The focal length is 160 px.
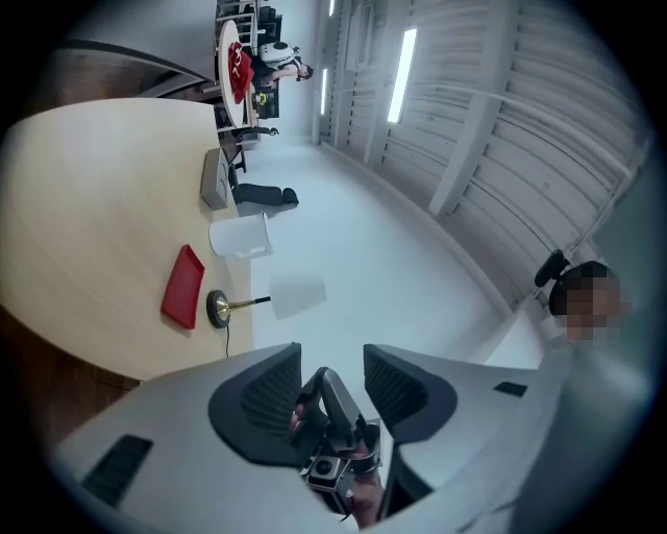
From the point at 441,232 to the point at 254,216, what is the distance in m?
1.867

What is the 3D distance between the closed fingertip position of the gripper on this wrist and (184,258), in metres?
0.504

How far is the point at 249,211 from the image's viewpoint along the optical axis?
1689 mm

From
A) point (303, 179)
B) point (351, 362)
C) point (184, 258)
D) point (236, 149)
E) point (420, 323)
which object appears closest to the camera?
point (184, 258)

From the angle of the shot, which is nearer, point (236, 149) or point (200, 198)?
point (200, 198)

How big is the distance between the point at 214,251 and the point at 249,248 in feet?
0.502

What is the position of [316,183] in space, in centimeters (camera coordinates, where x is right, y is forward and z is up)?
(-23.8, 232.9, 125.5)

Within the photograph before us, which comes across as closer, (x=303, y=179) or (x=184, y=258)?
(x=184, y=258)

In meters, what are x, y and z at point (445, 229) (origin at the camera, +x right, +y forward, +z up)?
(1.305, 1.558, 0.373)

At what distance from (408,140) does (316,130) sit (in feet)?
11.773

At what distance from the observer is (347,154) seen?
3334 millimetres

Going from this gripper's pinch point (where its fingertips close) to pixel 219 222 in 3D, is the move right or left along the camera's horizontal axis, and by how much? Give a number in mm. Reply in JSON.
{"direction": "left", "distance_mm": 480}

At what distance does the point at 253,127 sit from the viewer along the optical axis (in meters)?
2.362

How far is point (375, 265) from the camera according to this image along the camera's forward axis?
4.256 feet

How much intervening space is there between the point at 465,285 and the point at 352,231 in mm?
1236

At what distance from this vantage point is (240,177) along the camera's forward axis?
7.894ft

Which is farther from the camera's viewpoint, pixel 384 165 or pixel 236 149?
pixel 236 149

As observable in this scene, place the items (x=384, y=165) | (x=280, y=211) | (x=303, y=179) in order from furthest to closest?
1. (x=384, y=165)
2. (x=303, y=179)
3. (x=280, y=211)

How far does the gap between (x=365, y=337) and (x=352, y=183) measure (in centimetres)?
235.9

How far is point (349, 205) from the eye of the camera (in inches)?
75.49

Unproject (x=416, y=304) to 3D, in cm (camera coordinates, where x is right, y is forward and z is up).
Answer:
(63.7, 108.0, -31.2)

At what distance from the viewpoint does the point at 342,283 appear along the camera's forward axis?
1.154 m

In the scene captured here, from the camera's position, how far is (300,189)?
2142 millimetres

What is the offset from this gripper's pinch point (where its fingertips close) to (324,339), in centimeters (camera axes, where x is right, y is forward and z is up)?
(-4.8, 76.9, -40.3)

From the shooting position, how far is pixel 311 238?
1453 mm

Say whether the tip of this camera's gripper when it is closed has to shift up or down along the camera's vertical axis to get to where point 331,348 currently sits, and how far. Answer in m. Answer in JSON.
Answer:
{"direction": "down", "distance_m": 0.448}

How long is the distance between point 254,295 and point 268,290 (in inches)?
3.97
